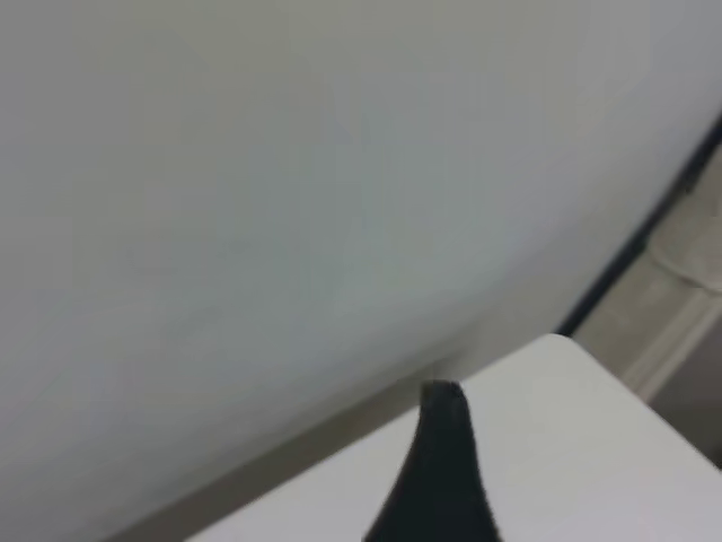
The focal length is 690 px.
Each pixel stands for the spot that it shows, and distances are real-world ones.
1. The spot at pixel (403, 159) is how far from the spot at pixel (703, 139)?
About 59.2 cm
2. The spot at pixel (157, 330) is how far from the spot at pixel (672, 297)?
About 87.1 cm
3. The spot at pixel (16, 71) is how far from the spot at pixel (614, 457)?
About 61.9 cm
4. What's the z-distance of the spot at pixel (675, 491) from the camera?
About 67.4 cm
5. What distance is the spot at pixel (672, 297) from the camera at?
About 104.5 cm
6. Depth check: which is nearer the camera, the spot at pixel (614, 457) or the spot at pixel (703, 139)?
The spot at pixel (614, 457)
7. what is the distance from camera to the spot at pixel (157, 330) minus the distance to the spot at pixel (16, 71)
About 15.6 cm
